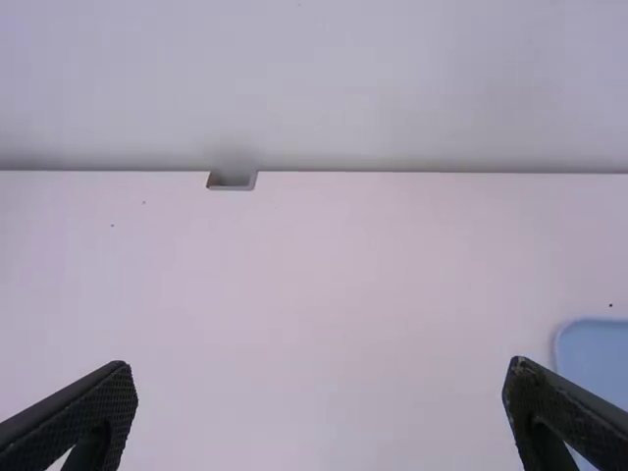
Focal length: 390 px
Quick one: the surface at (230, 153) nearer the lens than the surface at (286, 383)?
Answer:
no
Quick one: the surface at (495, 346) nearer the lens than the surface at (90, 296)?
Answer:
yes
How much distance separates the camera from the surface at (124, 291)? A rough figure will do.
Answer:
0.43 m
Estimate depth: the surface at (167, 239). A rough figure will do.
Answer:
0.46 m
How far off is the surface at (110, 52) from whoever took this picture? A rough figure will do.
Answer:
0.40 m
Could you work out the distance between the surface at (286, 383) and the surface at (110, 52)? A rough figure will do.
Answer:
0.39 m
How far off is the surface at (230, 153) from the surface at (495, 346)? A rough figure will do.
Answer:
0.39 m
